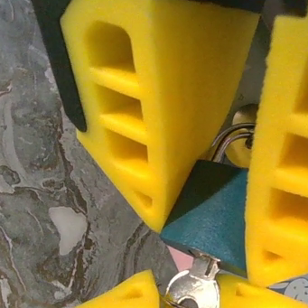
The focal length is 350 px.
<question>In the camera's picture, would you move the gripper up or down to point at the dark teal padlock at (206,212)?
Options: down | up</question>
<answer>up</answer>
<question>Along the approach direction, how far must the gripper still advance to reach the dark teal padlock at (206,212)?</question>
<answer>0.8 centimeters</answer>
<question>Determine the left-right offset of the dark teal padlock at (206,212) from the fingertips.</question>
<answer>0.4 centimeters right</answer>
